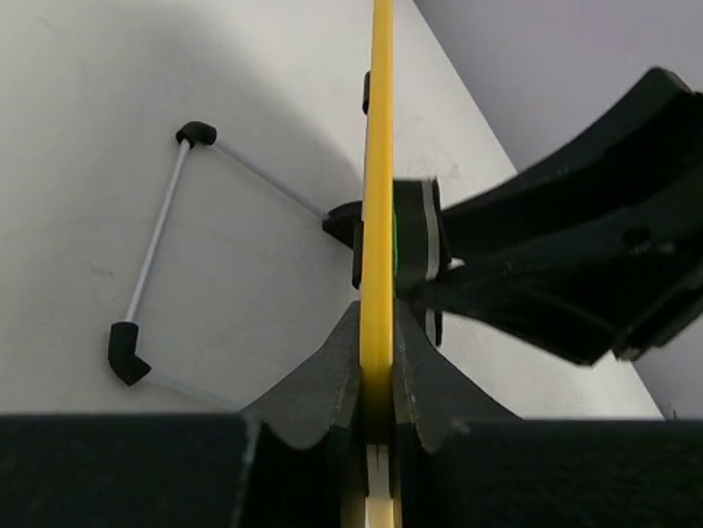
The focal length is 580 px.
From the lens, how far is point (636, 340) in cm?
22.1

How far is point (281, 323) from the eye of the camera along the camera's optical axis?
0.318 m

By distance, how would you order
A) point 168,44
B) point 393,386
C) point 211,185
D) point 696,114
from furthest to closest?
point 168,44 > point 211,185 > point 696,114 > point 393,386

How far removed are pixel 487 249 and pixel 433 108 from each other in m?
0.440

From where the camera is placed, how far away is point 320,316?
34.4cm

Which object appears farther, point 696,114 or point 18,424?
point 696,114

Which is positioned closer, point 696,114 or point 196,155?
point 696,114

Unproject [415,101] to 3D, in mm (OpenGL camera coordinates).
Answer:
(69, 174, -607)

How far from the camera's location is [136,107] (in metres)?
0.310

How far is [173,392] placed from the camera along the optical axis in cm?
25.3

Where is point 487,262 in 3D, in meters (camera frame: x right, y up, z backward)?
(0.050, 0.001, -0.207)

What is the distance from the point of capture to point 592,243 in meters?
0.198

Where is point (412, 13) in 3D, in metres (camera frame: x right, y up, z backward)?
(0.082, 0.332, -0.746)

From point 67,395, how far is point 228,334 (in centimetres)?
8.3

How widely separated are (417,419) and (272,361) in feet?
0.763

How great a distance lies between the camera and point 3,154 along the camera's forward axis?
0.244 metres

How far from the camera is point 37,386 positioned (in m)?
0.215

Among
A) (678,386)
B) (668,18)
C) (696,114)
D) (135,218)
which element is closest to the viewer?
(696,114)

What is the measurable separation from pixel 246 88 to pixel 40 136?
0.159m

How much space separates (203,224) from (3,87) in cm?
10.8

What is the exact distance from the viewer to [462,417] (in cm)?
7.6

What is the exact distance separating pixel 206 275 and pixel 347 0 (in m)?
0.417

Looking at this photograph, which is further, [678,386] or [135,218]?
[678,386]
